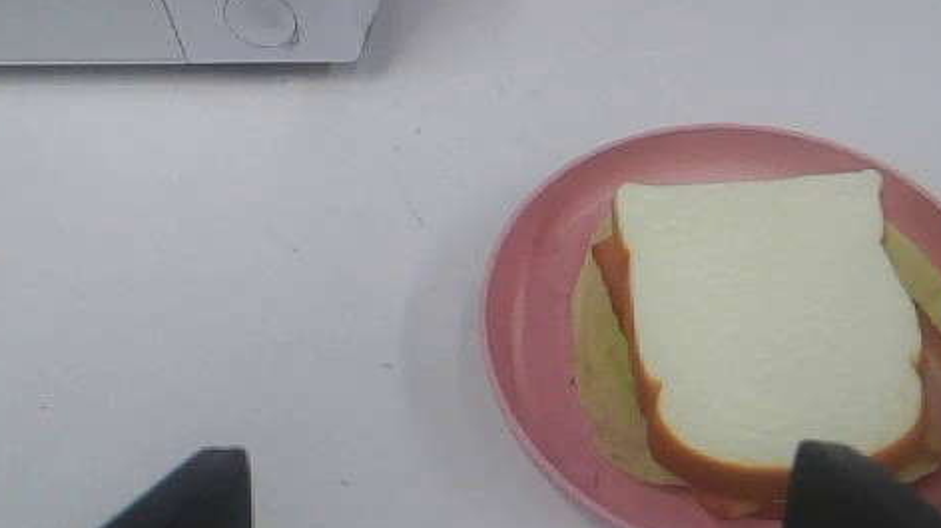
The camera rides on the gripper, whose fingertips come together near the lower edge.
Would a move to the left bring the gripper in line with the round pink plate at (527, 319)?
no
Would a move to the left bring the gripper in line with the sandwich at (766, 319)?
no
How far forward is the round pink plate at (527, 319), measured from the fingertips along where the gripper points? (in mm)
Close to 282 millimetres.
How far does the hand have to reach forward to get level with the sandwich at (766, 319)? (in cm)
Around 23.4 centimetres forward.
